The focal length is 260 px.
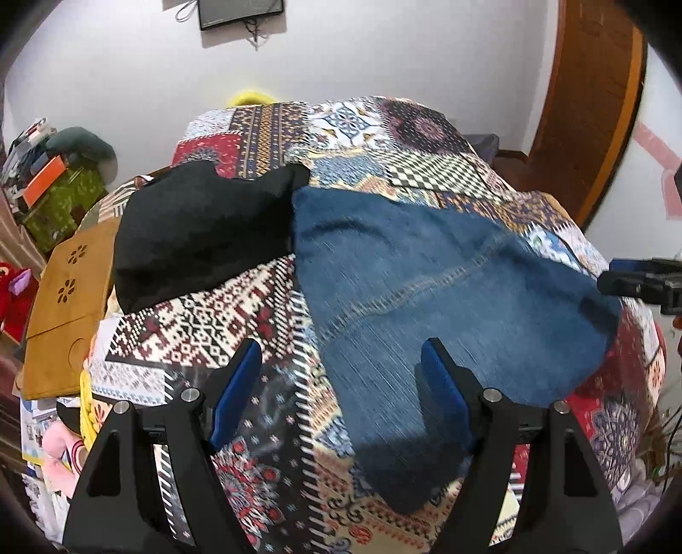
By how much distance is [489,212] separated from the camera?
397 millimetres

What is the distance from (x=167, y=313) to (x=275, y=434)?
179 mm

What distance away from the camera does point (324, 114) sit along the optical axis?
21.57 inches

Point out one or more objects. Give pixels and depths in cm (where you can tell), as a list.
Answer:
- patchwork bedspread (213, 315): 25.5 cm
- brown cushion (64, 298)
- wooden door (592, 106)
- black garment (200, 230): 22.8 cm

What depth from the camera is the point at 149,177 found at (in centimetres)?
66.2

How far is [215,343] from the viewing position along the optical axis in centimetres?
23.9

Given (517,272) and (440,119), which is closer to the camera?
(517,272)

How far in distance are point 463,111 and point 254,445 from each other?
1936 mm

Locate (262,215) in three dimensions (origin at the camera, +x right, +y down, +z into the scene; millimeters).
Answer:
(-79, -60, 248)

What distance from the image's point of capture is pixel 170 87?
2.761 feet

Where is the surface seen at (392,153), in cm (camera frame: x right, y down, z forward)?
(10.7, -26.1, 50.9)

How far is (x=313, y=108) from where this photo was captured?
0.564m

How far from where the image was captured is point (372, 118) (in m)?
0.570

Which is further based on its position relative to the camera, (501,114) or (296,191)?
(501,114)

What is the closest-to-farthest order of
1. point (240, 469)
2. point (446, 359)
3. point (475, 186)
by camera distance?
point (446, 359) < point (240, 469) < point (475, 186)

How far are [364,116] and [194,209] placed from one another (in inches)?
20.25

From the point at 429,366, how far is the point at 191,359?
0.228 metres

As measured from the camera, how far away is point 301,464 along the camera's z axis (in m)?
0.157
